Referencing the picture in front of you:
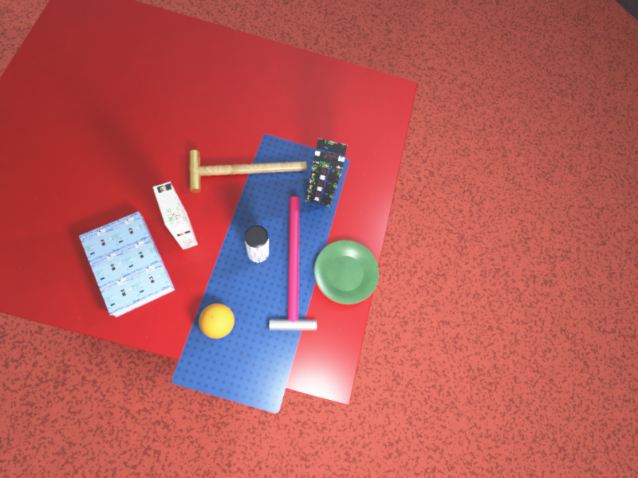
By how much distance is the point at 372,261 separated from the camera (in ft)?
3.395

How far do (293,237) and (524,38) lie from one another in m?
1.974

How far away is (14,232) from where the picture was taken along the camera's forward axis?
0.976 metres

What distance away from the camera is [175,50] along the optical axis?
3.889ft

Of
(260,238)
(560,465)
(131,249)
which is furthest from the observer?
(560,465)

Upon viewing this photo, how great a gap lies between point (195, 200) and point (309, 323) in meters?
0.428

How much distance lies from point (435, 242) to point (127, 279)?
126.1 centimetres

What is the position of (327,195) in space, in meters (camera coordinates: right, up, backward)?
(0.021, 0.109, -1.024)

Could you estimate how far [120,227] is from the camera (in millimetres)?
971

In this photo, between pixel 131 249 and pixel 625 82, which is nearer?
pixel 131 249

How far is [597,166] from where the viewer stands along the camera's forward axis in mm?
1988

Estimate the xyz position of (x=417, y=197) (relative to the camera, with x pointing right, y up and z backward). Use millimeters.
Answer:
(441, 187, -1826)

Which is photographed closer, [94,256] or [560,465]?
[94,256]

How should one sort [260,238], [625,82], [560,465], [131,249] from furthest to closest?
[625,82], [560,465], [131,249], [260,238]

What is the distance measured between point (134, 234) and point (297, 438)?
955 mm

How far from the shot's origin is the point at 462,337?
165.2 cm

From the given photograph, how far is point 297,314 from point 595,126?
6.448ft

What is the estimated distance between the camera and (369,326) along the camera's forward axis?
1.623 metres

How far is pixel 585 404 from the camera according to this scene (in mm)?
1623

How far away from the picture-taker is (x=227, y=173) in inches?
41.98

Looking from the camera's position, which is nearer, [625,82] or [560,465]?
[560,465]

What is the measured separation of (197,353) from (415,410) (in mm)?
966

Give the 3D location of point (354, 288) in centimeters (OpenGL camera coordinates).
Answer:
(8.9, -12.5, -102.2)
